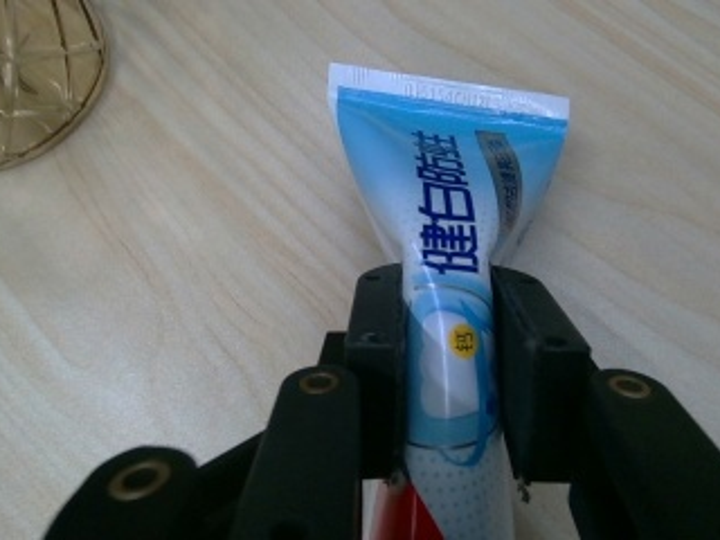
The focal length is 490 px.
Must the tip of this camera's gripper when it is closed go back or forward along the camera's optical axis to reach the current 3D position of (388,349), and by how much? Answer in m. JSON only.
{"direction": "back", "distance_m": 0.039}

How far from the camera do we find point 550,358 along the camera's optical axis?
0.068 metres

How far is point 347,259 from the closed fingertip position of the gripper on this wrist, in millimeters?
30

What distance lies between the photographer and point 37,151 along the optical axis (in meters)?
0.149

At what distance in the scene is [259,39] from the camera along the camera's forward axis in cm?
15.5

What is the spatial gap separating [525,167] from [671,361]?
0.063 metres

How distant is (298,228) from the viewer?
5.34 inches

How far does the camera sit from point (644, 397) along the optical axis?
62 millimetres

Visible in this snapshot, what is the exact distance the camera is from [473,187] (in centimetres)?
9.3

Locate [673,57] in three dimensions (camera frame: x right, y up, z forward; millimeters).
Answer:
(94, 64, 139)

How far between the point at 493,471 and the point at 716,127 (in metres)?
0.122

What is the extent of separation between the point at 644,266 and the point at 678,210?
0.064ft

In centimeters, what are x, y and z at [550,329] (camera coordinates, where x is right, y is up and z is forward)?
(2.9, -0.9, 7.2)

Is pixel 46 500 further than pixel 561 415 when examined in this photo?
Yes

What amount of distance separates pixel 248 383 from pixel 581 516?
0.083 m

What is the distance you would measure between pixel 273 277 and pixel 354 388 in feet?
0.228

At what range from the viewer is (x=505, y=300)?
0.083 meters

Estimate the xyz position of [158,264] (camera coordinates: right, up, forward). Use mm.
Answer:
(-54, 2, 137)

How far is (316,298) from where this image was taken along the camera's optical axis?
130mm

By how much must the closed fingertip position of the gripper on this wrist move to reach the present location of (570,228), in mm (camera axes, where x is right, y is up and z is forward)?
(39, 18, 16)

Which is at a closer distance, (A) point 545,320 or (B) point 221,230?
(A) point 545,320

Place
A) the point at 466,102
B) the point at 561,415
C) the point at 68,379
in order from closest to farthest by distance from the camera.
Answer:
1. the point at 561,415
2. the point at 466,102
3. the point at 68,379

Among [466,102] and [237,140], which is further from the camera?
[237,140]

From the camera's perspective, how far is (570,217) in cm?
12.8

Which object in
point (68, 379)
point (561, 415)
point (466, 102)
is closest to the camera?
point (561, 415)

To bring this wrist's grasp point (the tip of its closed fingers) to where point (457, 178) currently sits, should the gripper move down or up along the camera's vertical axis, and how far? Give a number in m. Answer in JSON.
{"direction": "up", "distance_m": 0.024}

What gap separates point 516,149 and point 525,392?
0.180 ft
